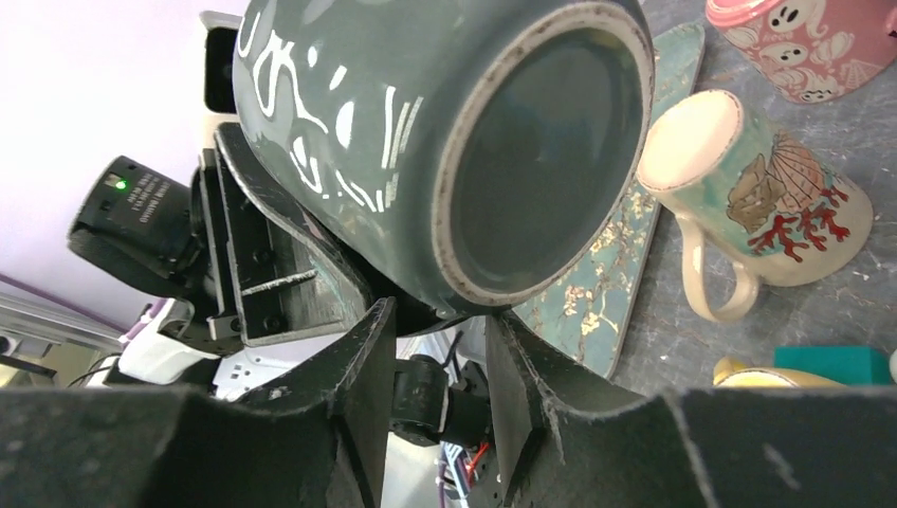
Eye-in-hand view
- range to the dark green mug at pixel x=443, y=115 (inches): 3.6
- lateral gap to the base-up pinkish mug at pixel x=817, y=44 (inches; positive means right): 10.5
